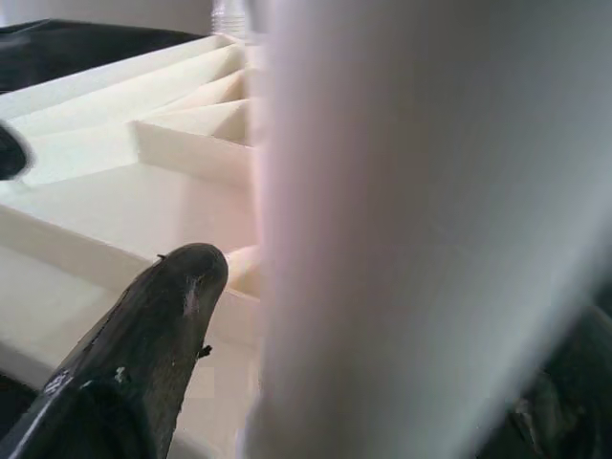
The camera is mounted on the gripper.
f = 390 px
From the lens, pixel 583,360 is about 0.062 metres away.
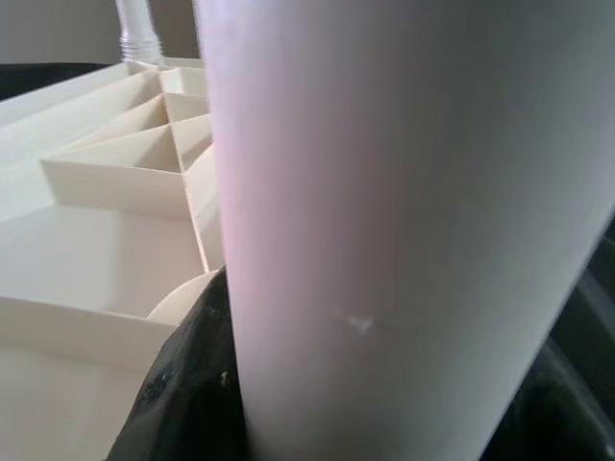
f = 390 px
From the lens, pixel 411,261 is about 0.051 metres away.
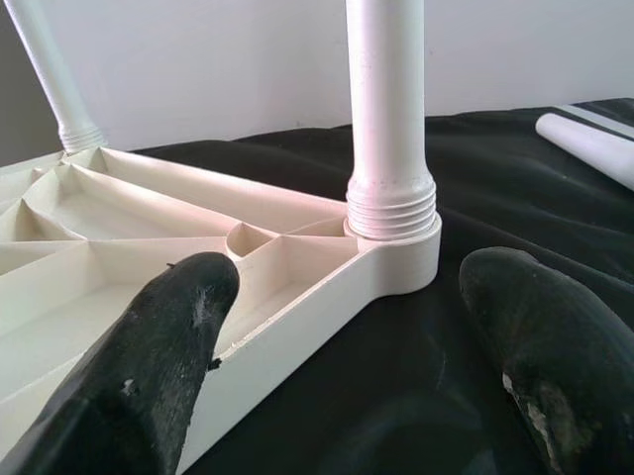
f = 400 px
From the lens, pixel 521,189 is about 0.311 metres away.
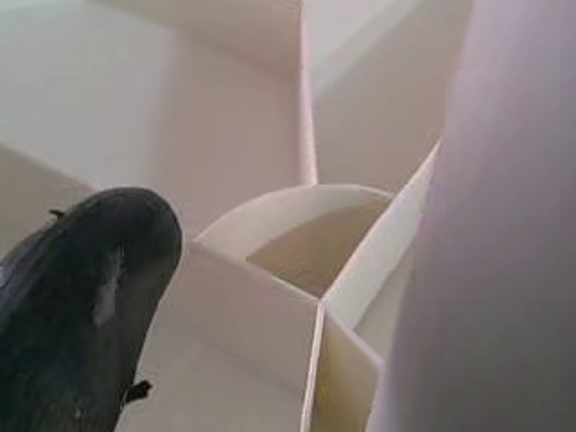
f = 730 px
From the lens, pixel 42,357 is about 0.067 metres away.
